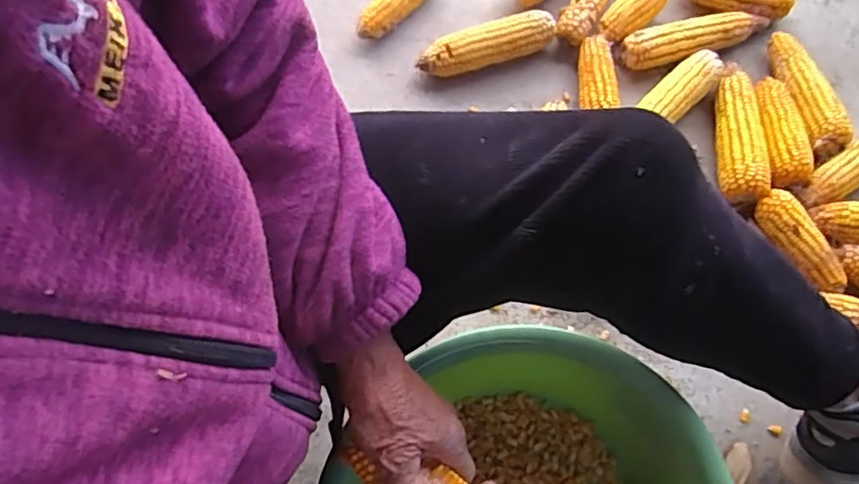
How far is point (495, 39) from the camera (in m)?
0.730
